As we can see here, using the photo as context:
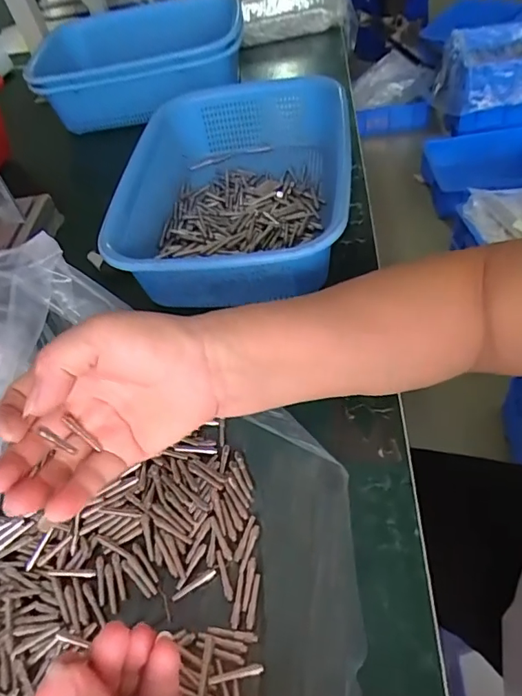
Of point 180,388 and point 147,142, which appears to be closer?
point 180,388

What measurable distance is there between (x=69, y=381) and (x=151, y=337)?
0.047 meters

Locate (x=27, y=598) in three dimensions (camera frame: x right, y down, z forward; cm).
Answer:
(-14.3, 15.3, 30.8)

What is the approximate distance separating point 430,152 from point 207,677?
6.035 feet

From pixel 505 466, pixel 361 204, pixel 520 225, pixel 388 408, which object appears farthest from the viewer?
pixel 520 225

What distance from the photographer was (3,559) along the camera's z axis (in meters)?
0.326

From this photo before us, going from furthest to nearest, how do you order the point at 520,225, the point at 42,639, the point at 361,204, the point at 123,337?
the point at 520,225 > the point at 361,204 > the point at 42,639 > the point at 123,337

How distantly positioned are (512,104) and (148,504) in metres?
1.742

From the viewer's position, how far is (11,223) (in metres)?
0.483

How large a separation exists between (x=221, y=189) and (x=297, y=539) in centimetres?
38.1

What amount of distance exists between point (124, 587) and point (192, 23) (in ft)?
2.497

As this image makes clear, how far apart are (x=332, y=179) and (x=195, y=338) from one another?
0.292m

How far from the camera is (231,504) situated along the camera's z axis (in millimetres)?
326

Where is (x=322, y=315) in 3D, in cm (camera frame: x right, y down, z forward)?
(3.8, -2.0, 31.0)

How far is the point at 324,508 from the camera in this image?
313mm

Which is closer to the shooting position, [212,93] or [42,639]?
[42,639]

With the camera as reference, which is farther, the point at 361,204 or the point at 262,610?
the point at 361,204

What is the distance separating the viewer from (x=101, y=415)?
30.0 cm

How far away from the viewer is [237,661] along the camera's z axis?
27.2 cm

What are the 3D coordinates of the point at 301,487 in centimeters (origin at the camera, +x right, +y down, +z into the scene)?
(2.6, 9.0, 32.5)

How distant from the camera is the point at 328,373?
0.311 m

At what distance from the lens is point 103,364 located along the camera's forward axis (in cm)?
27.2

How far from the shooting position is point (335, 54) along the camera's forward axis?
85.0 cm
